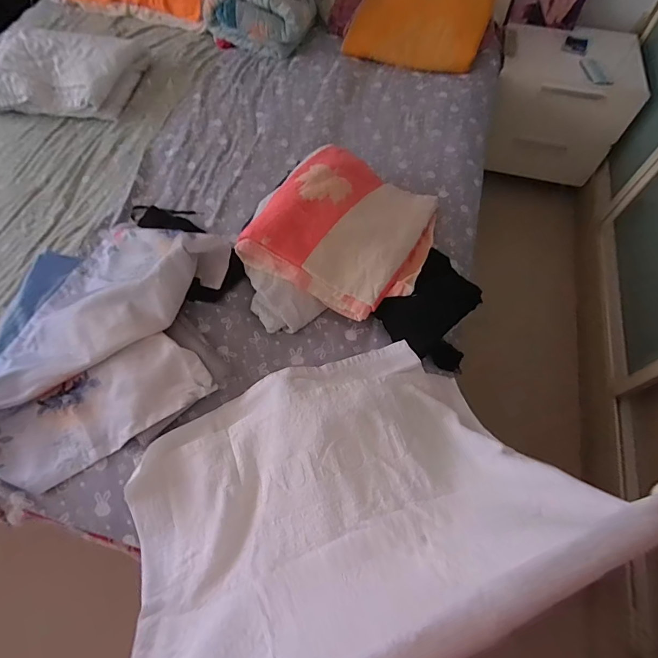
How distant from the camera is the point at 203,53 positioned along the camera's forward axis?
1.51m

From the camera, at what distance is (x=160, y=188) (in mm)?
1137

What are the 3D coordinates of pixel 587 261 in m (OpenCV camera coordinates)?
(1.101, -0.287, 1.731)

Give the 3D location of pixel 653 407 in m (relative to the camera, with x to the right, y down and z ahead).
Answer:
(0.961, 0.233, 1.204)

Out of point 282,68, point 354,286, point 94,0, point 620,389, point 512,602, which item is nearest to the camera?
point 512,602

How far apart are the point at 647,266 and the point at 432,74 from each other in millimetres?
997

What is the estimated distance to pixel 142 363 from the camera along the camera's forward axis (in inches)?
31.76

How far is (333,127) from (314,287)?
2.340 feet

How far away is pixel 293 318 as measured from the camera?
920mm

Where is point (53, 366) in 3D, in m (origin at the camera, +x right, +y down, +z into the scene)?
(-0.569, 0.077, 0.811)

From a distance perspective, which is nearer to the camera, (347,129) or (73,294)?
(73,294)

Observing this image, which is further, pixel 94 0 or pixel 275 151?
pixel 94 0

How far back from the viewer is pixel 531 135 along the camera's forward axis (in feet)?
5.99

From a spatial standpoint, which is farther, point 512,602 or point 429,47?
point 429,47

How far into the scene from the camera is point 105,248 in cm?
99.2

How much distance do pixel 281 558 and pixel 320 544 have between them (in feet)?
0.23

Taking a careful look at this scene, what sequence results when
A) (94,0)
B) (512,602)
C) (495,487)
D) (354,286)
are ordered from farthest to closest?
(94,0)
(354,286)
(495,487)
(512,602)

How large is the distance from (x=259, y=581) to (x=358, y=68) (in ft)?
5.38

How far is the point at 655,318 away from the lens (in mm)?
1246

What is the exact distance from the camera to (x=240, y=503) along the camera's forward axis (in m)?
0.72

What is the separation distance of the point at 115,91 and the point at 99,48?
155mm

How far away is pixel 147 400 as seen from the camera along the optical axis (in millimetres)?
787

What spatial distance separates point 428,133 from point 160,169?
87.0 cm
